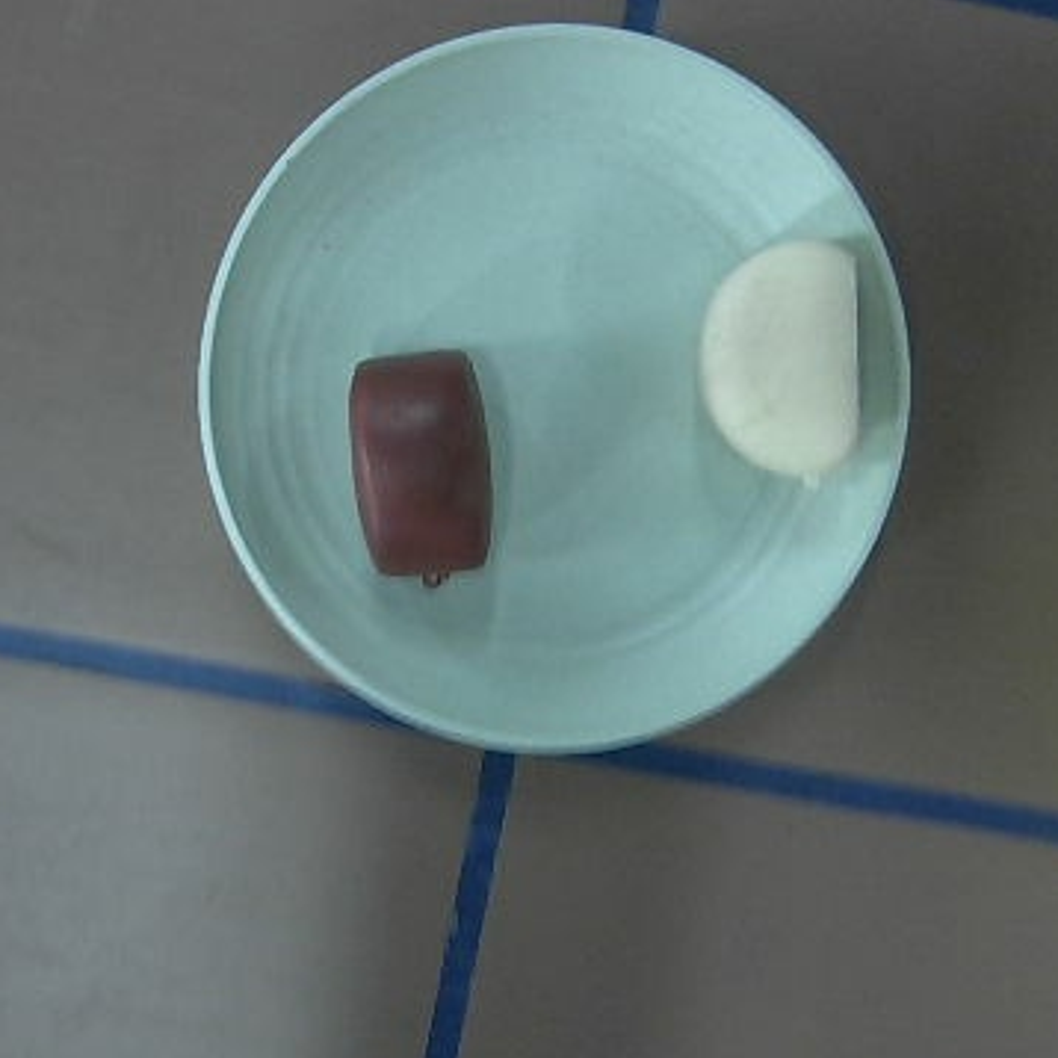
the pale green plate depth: 16.1 inches
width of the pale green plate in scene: 8.0 inches
